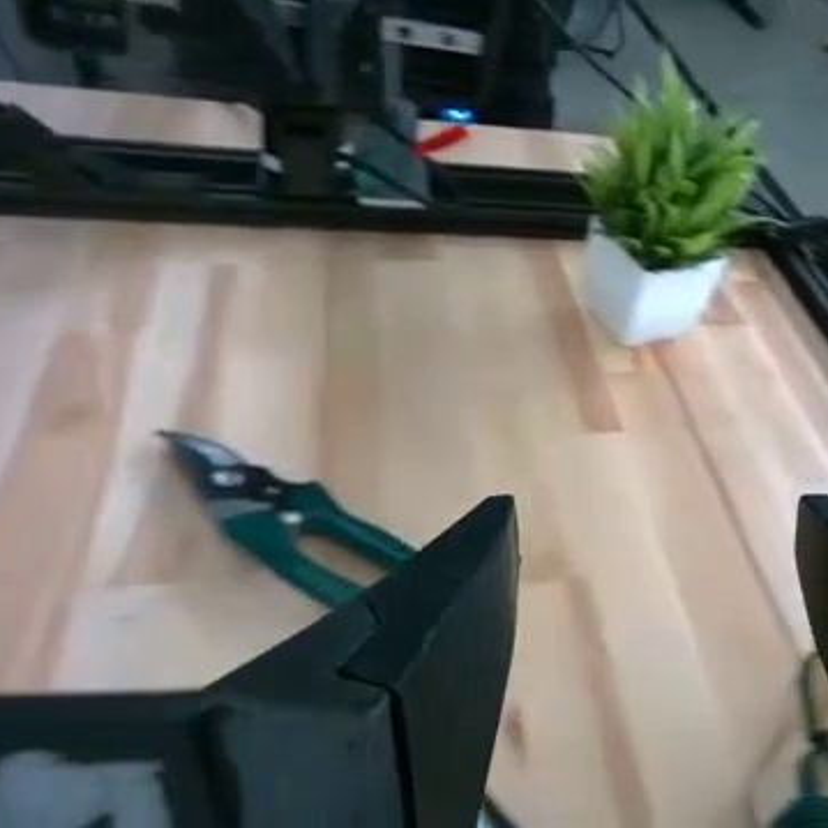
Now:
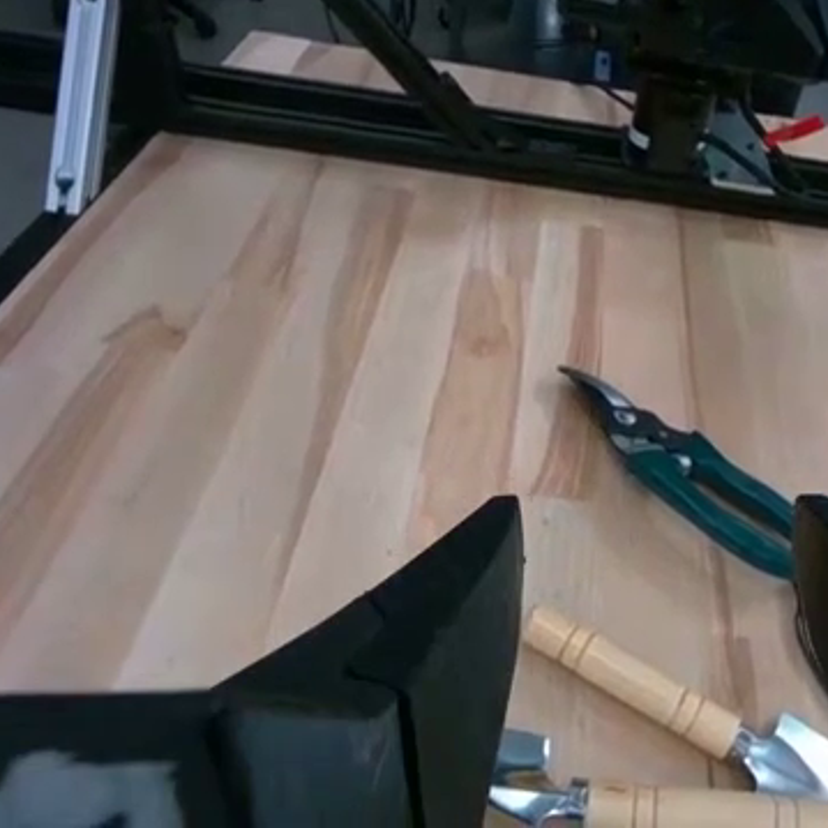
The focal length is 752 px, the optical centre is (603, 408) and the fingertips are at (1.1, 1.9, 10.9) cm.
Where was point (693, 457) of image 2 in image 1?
[304, 511]
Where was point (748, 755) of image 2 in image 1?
out of view
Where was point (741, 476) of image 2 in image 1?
[357, 523]
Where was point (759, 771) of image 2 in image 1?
out of view
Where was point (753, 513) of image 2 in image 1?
[375, 561]
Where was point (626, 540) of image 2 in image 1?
[223, 624]
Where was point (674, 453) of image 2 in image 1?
[282, 510]
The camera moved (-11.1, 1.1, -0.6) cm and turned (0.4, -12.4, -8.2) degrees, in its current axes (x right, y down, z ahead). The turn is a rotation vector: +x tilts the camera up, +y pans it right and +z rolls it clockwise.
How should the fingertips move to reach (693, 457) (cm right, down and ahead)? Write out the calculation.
Match in image 1: (304, 511)
Lens distortion: small
Without the rotation = (304, 511) rotated by (-0.4, 12.4, 8.2) degrees = (468, 480)
Parallax in x = 468 - 693 = -225 px
Pixels from centre = 468 - 603 = -135 px
Depth = (focal length × move right - pixels from centre × move ahead) / parallax = (752 × (-11.1) - (-135) × (-0.6)) / (-225) = (-8347.2 - 81) / (-225) = -8428.2 / (-225) = 37.5 cm
Right of the camera = (x - centre x) × depth / focal length = (693 - 603) × 37.5 / 752 = 4.5 cm
Down from the camera = (y - centre y) × depth / focal length = (457 - 408) × 37.5 / 752 = 2.4 cm
Offset = (right, down, depth) - fingertips = (4.5, 2.4, 37.5) - (1.1, 1.9, 10.9) = (3.4, 0.5, 26.6) cm
Between the fingers? no
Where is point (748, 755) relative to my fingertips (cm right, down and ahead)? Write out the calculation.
Match in image 1: out of view, so can't triangulate
Depth by eye ≈ 27.8 cm
Right of the camera = (x - centre x) × depth / focal length = (748 - 603) × 27.8 / 752 = 5.4 cm
Down from the camera = (y - centre y) × depth / focal length = (755 - 408) × 27.8 / 752 = 12.8 cm
Offset = (right, down, depth) - fingertips = (5.4, 12.8, 27.8) - (1.1, 1.9, 10.9) = (4.3, 10.9, 16.9) cm
Between the fingers? no
